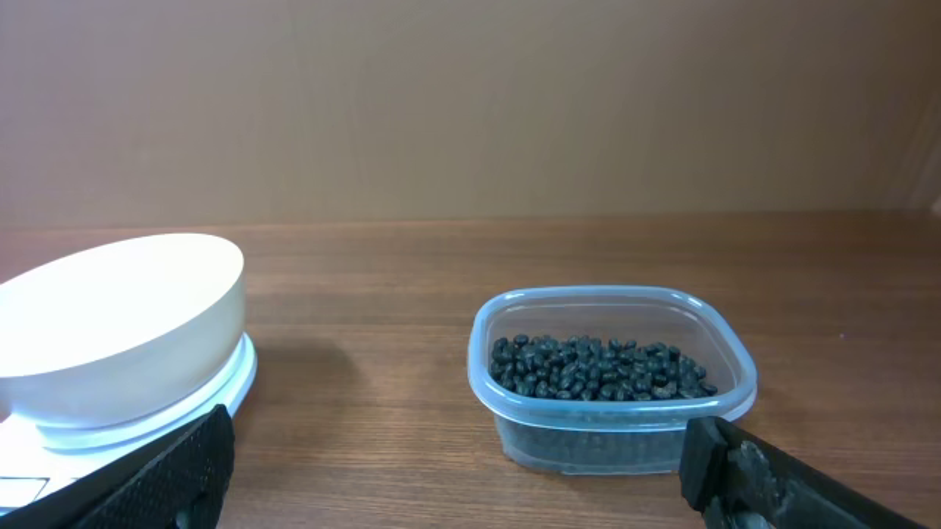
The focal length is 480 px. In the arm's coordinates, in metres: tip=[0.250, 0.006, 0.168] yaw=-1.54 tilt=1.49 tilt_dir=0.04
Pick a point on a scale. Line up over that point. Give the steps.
Scale: at (50, 456)
Spot straight below the gripper: below the picture
Error right in the picture ≈ -0.265 m
Error up in the picture ≈ 0.128 m
Picture right, in the arm's axes = (cos(yaw), sin(yaw)) = (cos(-1.54), sin(-1.54)) = (0.031, -1.000)
Picture up, in the arm's axes = (-sin(yaw), cos(yaw)) = (1.000, 0.031)
Move = error right · picture right + error up · picture up = -0.265 · (0.031, -1.000) + 0.128 · (1.000, 0.031) = (0.120, 0.269) m
Target = tip + move = (0.250, 0.006) + (0.120, 0.269) = (0.370, 0.275) m
Distance to move = √(0.120² + 0.269²) = 0.295 m
Lined up to begin with (within 0.02 m)? 0.295 ≥ 0.02, so no
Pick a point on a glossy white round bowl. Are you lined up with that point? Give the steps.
Glossy white round bowl: at (122, 316)
Spot straight below the gripper: below the picture
Error right in the picture ≈ -0.280 m
Error up in the picture ≈ 0.237 m
Picture right, in the arm's axes = (cos(yaw), sin(yaw)) = (cos(-1.54), sin(-1.54)) = (0.031, -1.000)
Picture up, in the arm's axes = (-sin(yaw), cos(yaw)) = (1.000, 0.031)
Move = error right · picture right + error up · picture up = -0.280 · (0.031, -1.000) + 0.237 · (1.000, 0.031) = (0.228, 0.287) m
Target = tip + move = (0.250, 0.006) + (0.228, 0.287) = (0.478, 0.293) m
Distance to move = √(0.228² + 0.287²) = 0.367 m
Lined up (within 0.02 m)? 0.367 ≥ 0.02, so no
